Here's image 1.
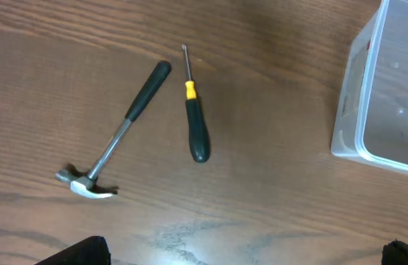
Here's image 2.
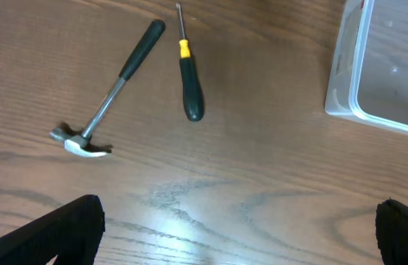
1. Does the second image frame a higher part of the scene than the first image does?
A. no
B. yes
A. no
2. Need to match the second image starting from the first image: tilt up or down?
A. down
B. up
A. down
